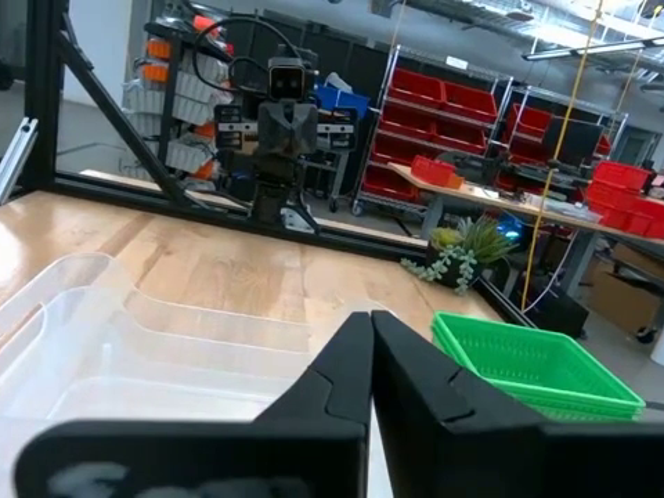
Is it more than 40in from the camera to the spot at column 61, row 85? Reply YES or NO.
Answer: NO
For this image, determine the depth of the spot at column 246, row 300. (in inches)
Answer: 20.1in
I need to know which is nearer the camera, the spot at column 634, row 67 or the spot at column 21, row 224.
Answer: the spot at column 21, row 224
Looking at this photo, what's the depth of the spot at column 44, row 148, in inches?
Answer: 26.1in
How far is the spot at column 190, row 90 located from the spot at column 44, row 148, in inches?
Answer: 80.5in
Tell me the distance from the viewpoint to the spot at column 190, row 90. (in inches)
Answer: 99.5in
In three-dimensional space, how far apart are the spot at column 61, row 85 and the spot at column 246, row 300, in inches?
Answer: 17.7in
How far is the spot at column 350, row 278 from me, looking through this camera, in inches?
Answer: 25.7in
